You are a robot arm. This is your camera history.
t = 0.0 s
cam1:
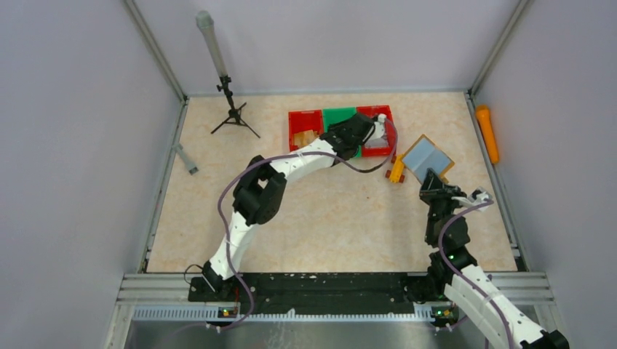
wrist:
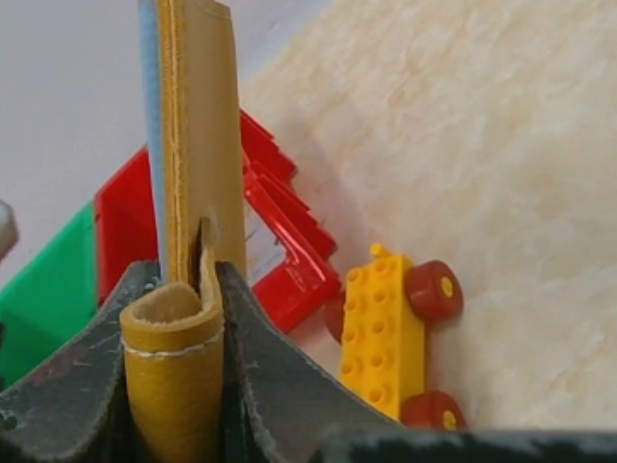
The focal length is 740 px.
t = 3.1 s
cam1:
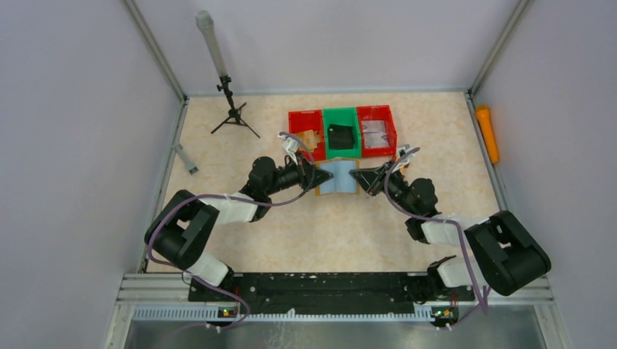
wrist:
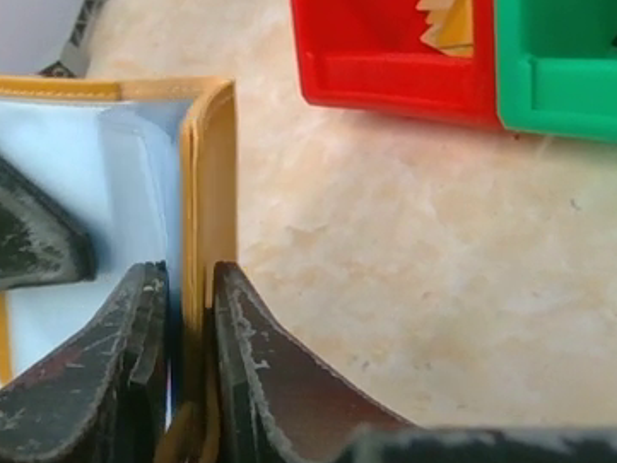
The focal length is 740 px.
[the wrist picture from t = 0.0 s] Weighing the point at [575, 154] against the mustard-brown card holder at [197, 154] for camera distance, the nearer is the mustard-brown card holder at [197, 154].
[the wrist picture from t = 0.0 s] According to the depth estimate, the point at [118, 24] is 61 cm from the camera.
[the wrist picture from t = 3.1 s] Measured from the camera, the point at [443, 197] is 35 cm away.
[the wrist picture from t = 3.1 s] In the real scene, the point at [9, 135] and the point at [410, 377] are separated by 19 cm, point to point.
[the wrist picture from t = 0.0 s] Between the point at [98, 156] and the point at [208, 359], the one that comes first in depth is the point at [208, 359].
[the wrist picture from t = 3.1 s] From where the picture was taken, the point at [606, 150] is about 31 cm away.
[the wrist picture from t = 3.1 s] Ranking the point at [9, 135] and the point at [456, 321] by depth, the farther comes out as the point at [456, 321].
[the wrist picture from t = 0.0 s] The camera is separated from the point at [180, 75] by 11 cm.
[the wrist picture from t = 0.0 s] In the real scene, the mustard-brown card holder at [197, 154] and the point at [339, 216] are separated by 34 cm, point to point.
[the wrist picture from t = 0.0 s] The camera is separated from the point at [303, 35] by 61 cm.
